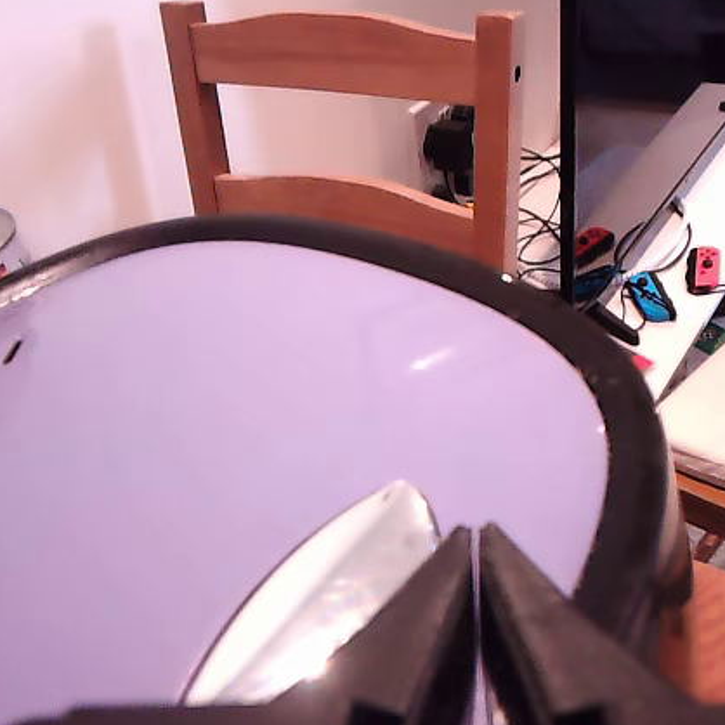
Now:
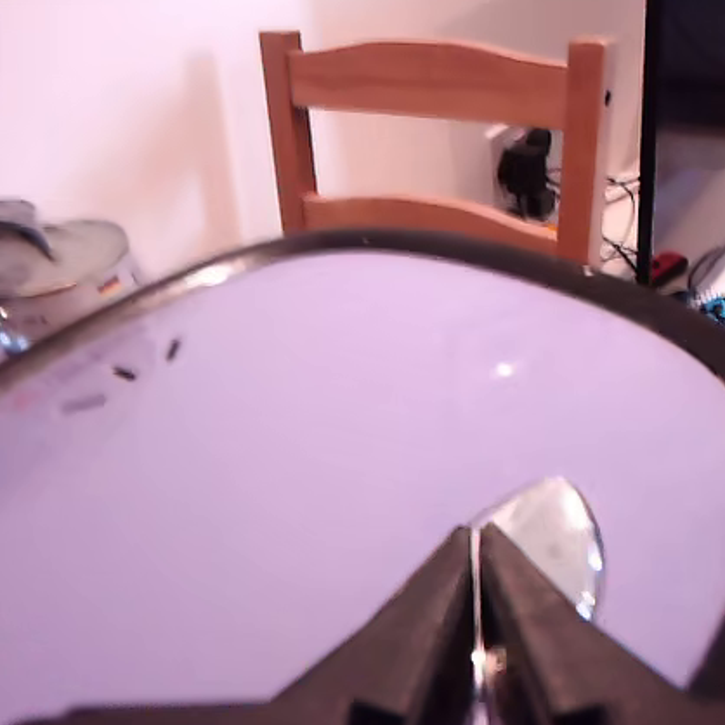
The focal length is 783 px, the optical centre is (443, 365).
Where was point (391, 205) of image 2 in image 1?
[305, 184]
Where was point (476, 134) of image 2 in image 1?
[398, 109]
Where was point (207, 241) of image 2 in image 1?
[115, 224]
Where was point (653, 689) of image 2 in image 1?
on the gripper
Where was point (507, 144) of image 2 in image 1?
[431, 120]
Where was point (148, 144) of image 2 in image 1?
[45, 123]
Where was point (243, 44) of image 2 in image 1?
[145, 16]
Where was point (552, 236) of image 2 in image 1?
[470, 216]
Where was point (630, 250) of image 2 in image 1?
[557, 226]
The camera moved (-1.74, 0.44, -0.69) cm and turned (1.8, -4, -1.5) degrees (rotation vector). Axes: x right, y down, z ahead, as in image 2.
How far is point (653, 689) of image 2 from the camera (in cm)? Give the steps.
Match in image 1: it moves with the camera, so can't triangulate
Depth ≈ 8.2 cm
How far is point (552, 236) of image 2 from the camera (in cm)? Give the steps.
Match in image 1: (470, 216)
Lens distortion: small
Without the rotation = (470, 216) rotated by (-1.8, 4, 1.5) degrees = (528, 242)
Disparity in x = 528 − 552 = -24 px
Pixels from centre = 528 − 443 = 85 px
Depth = (focal length × move right − pixels from centre × move ahead) ÷ disparity = (783 × (-1.74) − 85 × (-0.69)) ÷ (-24) = (-1362.42 − (-58.65)) ÷ (-24) = -1303.77 ÷ (-24) = 54.3 cm
